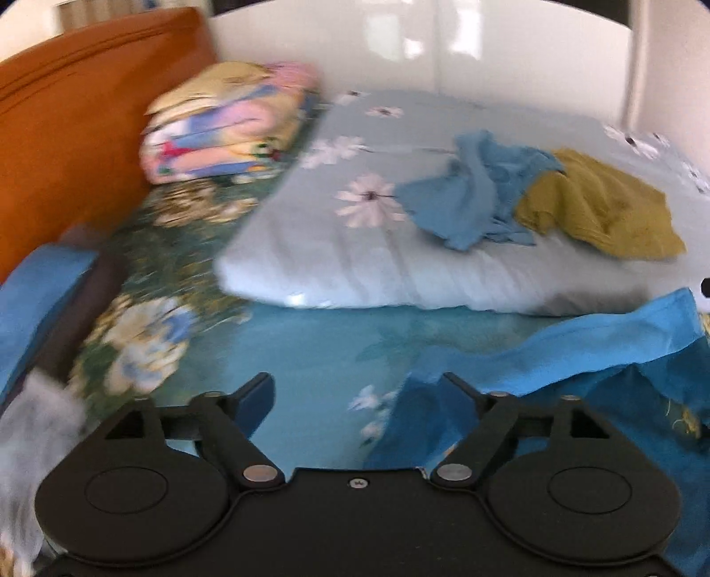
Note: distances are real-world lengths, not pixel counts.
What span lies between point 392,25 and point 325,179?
3.664 feet

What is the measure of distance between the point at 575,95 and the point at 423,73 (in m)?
0.790

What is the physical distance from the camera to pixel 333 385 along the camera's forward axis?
392mm

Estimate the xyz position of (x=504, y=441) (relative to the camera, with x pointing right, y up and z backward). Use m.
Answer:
(0.035, -0.036, -0.071)

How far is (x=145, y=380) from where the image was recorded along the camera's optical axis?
0.411 metres

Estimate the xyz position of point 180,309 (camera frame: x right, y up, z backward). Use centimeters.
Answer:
(-30.4, -2.1, -50.4)

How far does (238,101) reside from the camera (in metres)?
0.695

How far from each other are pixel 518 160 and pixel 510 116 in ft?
1.843

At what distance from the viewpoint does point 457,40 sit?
112.1cm

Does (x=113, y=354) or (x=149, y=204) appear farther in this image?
(x=149, y=204)

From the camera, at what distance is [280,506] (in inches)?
1.99

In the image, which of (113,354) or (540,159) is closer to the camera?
(113,354)

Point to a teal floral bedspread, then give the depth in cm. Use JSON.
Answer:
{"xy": [147, 249], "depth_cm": 62.9}

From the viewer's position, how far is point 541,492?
0.049m

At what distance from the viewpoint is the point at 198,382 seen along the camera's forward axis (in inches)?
15.93

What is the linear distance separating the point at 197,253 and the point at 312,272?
1.012 feet

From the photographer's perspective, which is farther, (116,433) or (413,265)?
(413,265)

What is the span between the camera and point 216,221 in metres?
0.676
